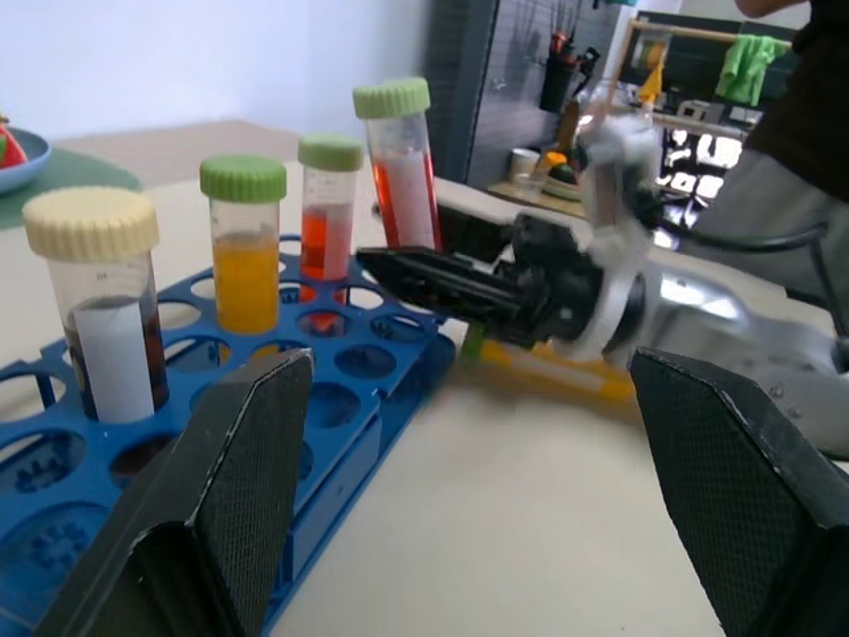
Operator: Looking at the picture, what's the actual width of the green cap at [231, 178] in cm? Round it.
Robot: 3 centimeters, roughly.
